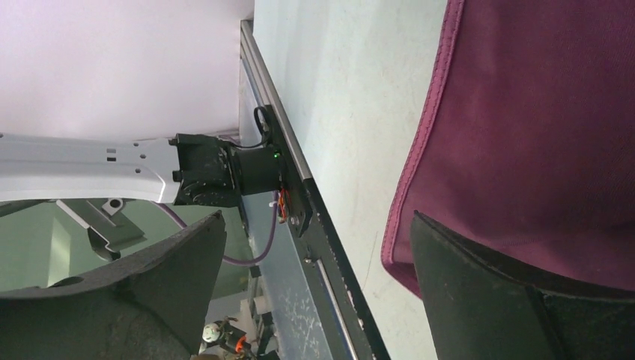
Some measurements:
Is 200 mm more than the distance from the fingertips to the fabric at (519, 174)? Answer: yes
